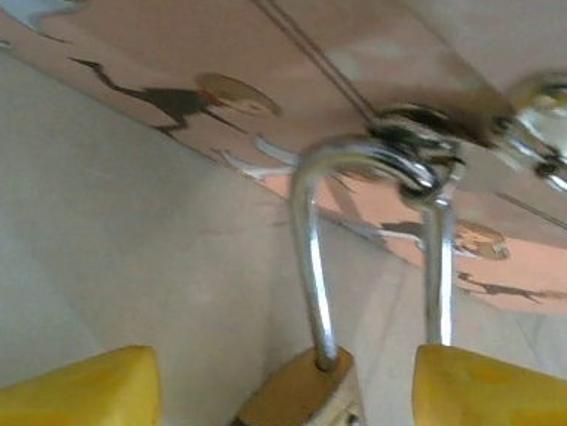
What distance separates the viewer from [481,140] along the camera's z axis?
0.236 feet

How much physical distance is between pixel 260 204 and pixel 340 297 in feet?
0.108

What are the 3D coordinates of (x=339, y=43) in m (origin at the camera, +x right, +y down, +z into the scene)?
(0.006, -0.018, 0.062)

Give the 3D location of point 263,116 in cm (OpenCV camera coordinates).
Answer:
(-0.3, -1.5, 8.9)

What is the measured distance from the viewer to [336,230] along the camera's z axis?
5.67 inches

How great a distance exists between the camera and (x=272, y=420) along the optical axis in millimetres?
110

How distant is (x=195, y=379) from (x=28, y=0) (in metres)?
0.077

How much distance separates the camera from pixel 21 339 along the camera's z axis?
98 mm

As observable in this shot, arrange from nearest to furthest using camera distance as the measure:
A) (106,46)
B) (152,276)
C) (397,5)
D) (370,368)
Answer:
(397,5) < (106,46) < (152,276) < (370,368)

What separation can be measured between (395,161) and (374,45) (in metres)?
0.020

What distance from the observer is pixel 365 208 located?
0.122 metres

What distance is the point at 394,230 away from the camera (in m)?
0.133

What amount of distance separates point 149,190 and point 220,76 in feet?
0.134

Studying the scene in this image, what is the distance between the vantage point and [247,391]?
0.126m

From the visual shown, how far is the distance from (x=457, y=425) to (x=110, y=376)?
46mm

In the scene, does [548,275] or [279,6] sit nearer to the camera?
[279,6]

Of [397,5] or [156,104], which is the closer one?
[397,5]

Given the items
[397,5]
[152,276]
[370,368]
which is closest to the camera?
[397,5]

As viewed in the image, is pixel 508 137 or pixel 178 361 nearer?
pixel 508 137

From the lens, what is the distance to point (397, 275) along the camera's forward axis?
15.8 cm

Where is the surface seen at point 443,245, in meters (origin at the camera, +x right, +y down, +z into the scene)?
(0.023, 0.005, 0.086)

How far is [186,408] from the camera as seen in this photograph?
117mm
